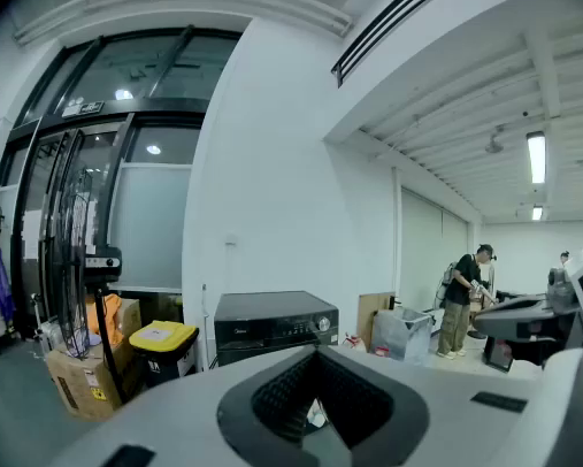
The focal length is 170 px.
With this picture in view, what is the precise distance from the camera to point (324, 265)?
5.414 ft

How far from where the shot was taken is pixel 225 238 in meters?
1.397

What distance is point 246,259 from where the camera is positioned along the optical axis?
143.0cm

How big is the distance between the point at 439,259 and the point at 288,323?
137.31 inches

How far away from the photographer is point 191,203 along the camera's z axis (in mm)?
1323

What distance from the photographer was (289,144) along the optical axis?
5.433 ft

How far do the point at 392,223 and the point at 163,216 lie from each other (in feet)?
8.471

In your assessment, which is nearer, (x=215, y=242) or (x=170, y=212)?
(x=215, y=242)

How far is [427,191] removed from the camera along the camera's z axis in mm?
2493

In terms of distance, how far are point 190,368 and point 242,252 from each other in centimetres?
100.5

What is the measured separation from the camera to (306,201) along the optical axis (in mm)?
1652

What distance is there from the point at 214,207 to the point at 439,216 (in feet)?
12.467

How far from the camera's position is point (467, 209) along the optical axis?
9.883ft

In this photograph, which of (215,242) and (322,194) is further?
(322,194)

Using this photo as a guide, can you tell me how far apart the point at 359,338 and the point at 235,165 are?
6.205 feet

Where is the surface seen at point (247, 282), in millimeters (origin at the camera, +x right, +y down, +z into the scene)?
(-371, 400, 1410)

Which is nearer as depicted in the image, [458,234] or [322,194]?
[322,194]

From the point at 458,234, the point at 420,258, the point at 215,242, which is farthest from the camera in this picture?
the point at 458,234

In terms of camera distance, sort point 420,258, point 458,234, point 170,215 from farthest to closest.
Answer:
point 458,234
point 420,258
point 170,215

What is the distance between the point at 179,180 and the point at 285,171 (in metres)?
1.067

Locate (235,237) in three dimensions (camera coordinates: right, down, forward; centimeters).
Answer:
(-46.2, 2.7, 142.1)

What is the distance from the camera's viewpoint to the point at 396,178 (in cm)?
211.7

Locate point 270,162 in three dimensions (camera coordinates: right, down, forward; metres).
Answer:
(-0.195, -0.649, 1.581)
